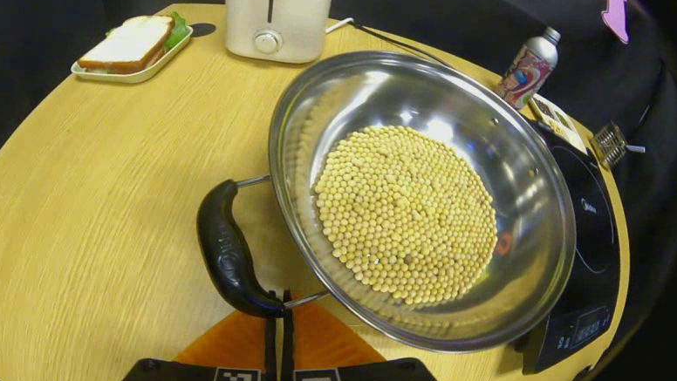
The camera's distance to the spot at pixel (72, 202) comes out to 14.7 centimetres.
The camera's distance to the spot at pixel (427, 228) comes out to 22.6 centimetres.
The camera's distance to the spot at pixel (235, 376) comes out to 6.4 centimetres.
